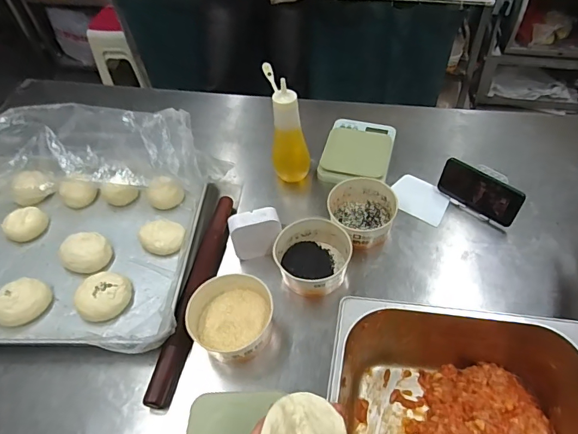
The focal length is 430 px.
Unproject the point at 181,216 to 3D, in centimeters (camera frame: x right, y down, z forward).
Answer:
(-21.3, 0.0, 90.7)

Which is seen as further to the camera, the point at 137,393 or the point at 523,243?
the point at 523,243

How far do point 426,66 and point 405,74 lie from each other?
3.95 inches

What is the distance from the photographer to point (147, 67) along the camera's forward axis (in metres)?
2.134

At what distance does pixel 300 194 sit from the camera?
3.179 feet

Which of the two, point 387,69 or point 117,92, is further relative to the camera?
point 387,69

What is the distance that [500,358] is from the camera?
0.586 meters

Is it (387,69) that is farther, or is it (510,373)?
(387,69)

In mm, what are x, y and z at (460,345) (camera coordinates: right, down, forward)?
(253, 188, 592)

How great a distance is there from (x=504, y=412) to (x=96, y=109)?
0.904 m

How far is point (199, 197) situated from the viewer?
2.865 ft

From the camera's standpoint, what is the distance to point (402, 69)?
6.067ft

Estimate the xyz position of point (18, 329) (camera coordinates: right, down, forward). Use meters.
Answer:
(-0.431, 0.183, 0.752)

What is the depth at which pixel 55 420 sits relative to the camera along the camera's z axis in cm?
66.3

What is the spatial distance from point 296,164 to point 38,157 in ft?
1.667

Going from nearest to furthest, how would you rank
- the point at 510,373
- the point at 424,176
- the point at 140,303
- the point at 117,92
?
the point at 510,373 < the point at 140,303 < the point at 424,176 < the point at 117,92

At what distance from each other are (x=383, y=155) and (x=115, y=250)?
0.582 m

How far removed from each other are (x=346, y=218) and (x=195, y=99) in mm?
596

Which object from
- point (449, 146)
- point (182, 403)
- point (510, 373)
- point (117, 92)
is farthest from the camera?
point (117, 92)

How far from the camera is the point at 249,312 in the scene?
0.708 metres

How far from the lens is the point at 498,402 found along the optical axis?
55.5cm

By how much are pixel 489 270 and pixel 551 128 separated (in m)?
0.506

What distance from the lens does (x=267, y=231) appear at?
792 mm
